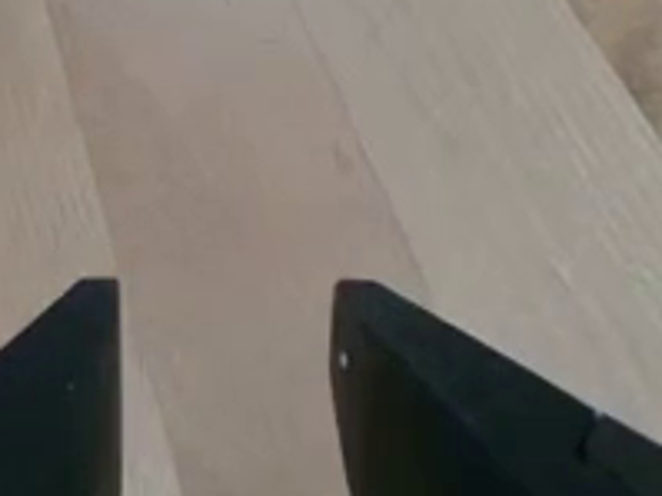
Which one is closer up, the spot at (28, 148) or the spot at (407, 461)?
the spot at (407, 461)

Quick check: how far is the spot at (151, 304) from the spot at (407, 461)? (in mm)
97 millimeters

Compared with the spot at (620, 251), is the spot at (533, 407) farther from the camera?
no

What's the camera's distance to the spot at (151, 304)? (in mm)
179 millimeters

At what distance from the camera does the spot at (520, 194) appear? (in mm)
188 millimeters

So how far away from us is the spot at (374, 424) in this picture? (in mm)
97 millimeters

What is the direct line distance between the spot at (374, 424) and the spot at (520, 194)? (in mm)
98 millimeters

